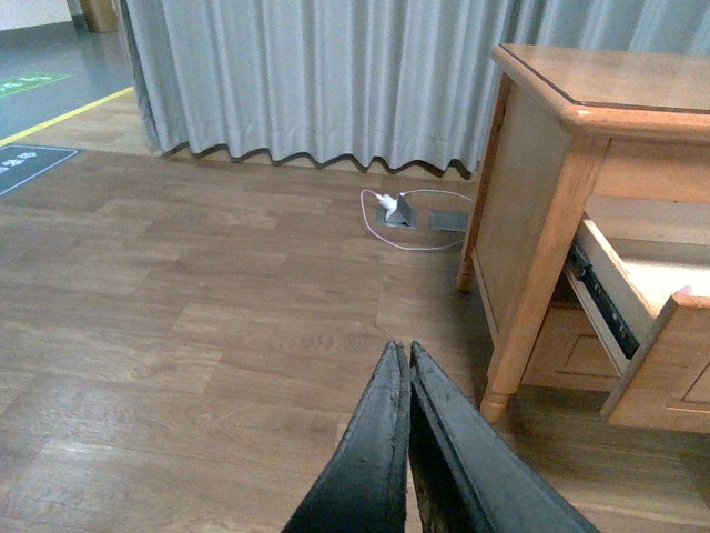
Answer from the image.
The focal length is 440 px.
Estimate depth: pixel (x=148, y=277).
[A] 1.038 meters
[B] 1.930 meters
[A]
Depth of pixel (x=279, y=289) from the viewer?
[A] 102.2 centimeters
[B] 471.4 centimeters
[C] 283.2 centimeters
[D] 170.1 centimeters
[A]
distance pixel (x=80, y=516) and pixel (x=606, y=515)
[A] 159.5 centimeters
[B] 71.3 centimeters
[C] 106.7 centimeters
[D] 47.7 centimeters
[B]
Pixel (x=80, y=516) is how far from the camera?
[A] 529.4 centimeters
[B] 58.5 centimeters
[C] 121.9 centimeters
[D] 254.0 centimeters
[B]
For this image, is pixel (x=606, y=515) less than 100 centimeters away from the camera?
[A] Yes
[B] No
[A]
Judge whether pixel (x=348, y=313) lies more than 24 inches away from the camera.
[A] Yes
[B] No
[A]
